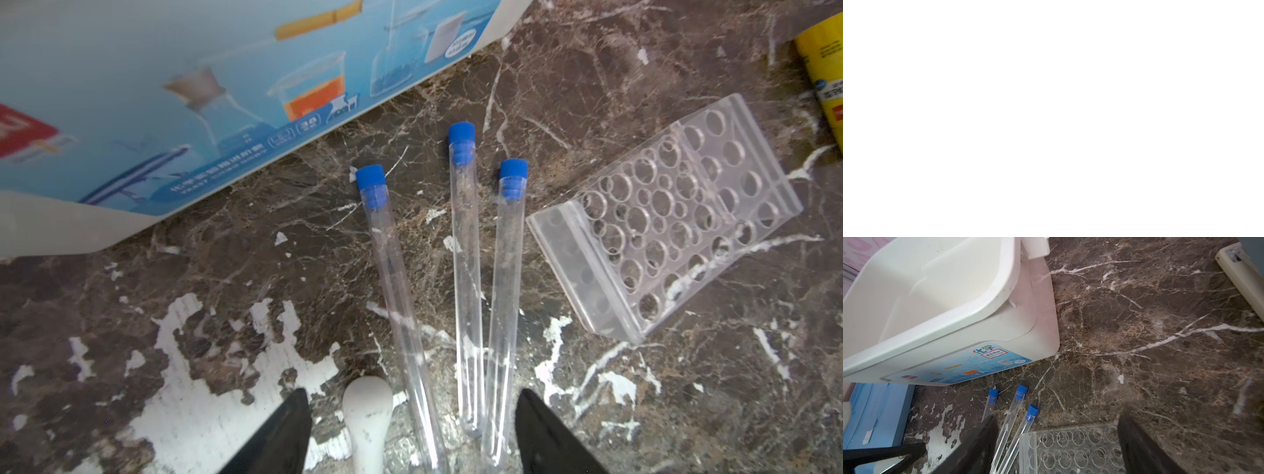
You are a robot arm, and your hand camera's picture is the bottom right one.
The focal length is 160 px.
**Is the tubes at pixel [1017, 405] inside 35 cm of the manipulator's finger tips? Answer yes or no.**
Yes

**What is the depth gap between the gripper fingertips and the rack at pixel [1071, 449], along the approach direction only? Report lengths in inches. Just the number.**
2.2

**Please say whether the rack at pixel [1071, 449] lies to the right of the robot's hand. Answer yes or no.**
Yes

